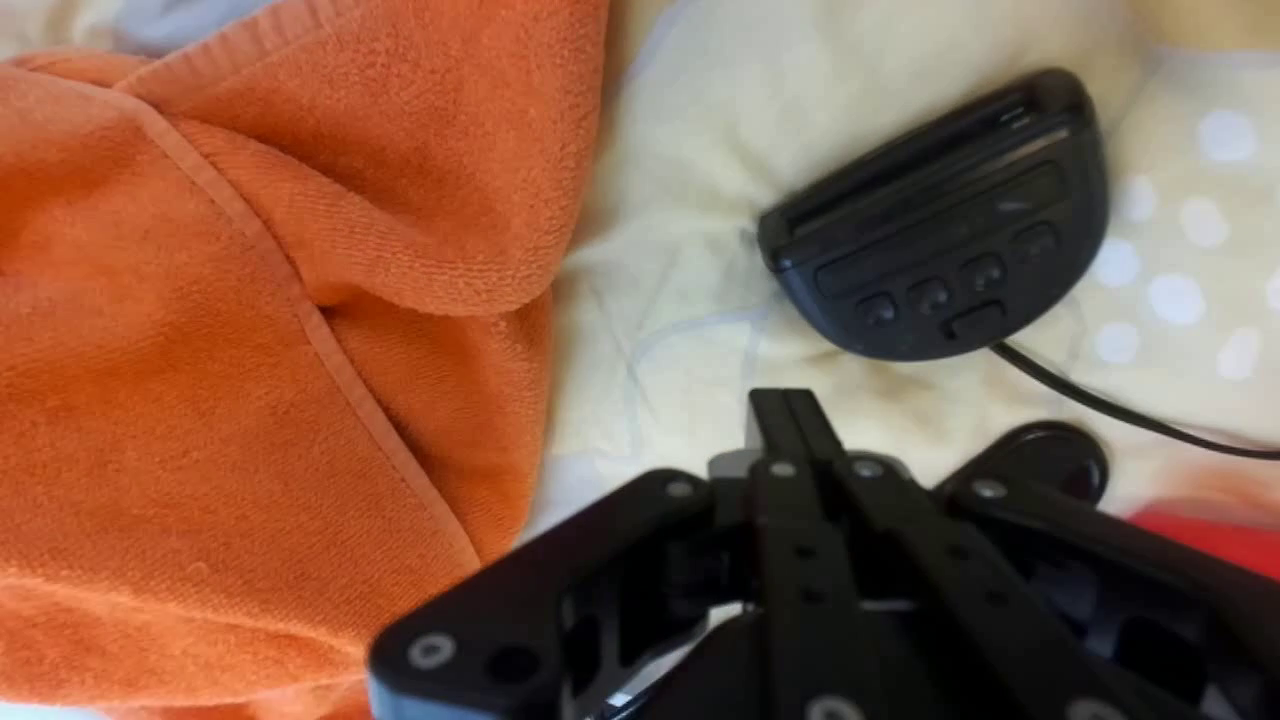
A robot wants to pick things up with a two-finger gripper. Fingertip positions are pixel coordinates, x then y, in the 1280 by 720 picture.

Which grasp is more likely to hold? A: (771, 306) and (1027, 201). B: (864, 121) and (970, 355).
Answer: B

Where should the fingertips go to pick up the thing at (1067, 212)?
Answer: [[883, 110], [984, 351]]

